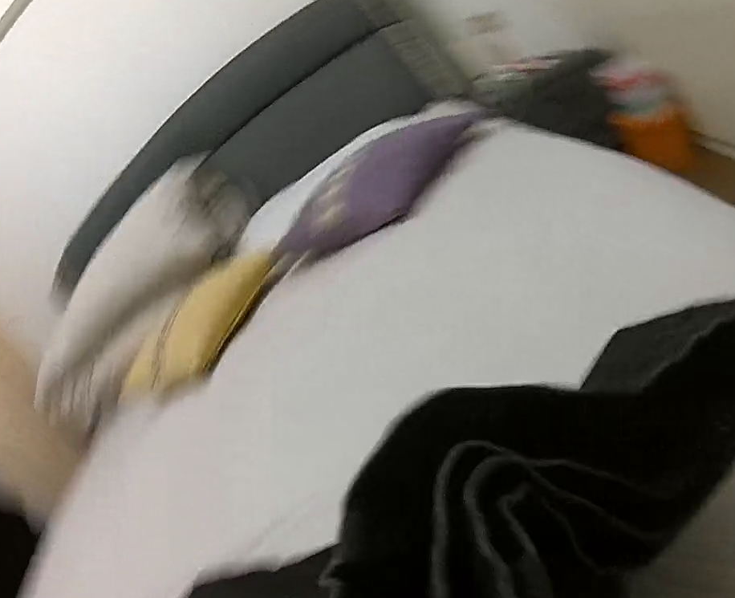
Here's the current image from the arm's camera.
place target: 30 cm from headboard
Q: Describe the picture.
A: A tilted, blurry view of a bed with a white sheet, several pillows, a dark headboard and a crumpled black blanket.
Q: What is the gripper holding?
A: No gripper is visible, and nothing appears to be held.
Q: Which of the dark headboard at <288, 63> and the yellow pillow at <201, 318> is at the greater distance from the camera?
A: dark headboard
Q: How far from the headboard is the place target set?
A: The place target is set at 30 cm from the headboard.
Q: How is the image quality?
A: Blurry from motion, dim indoor light.
